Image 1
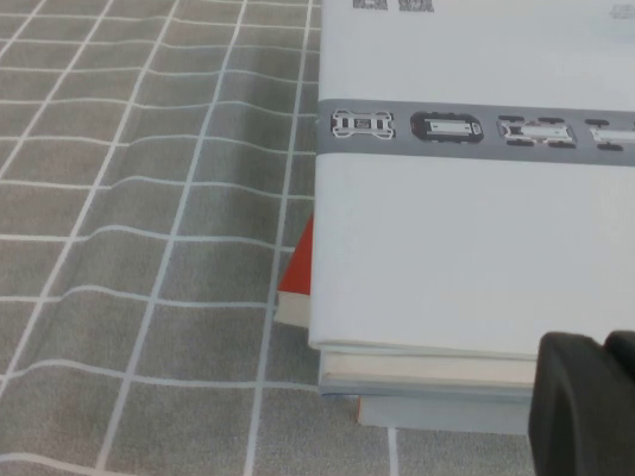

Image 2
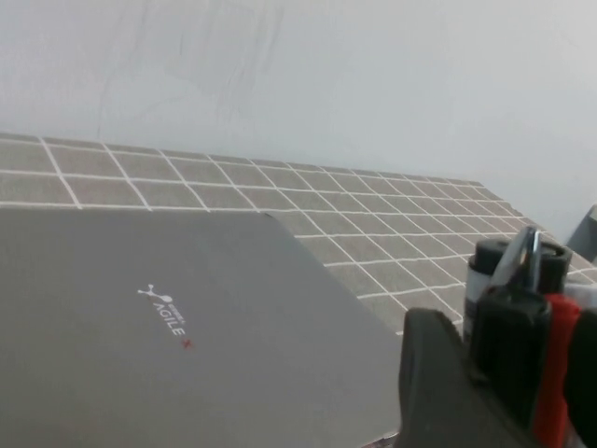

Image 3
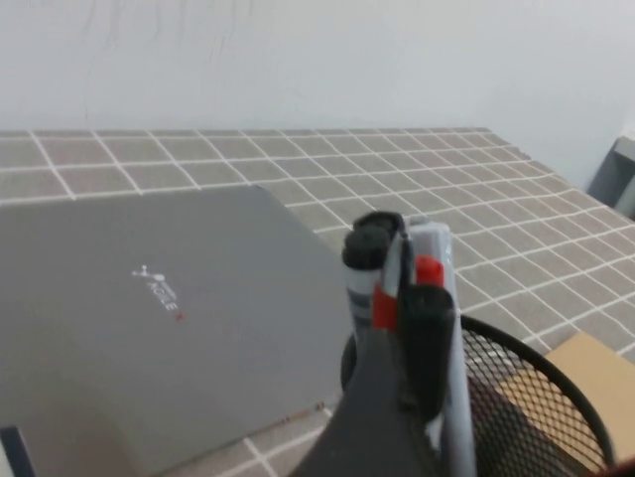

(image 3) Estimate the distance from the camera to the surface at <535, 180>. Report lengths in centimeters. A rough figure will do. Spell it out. seventy centimetres
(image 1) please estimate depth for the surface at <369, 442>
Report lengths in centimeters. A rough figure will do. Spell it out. twenty-six centimetres
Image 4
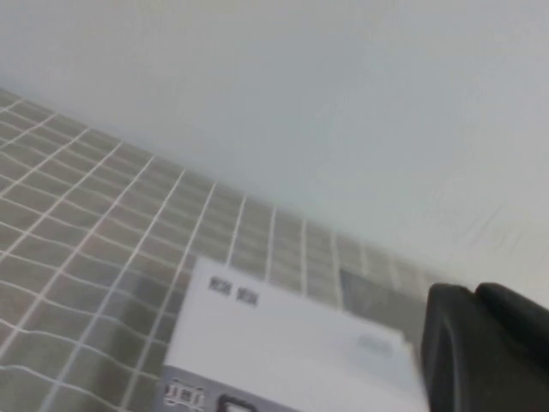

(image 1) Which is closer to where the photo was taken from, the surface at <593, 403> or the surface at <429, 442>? the surface at <593, 403>
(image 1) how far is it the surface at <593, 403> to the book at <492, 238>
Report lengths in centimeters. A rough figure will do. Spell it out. eighteen centimetres
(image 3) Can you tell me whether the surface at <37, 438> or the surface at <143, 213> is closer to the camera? the surface at <37, 438>
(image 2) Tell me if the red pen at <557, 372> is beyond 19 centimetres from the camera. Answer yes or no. no
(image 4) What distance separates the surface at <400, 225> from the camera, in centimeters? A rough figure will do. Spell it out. ninety centimetres
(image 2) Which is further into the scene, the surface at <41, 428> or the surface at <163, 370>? the surface at <163, 370>
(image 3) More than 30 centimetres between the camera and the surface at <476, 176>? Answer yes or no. yes
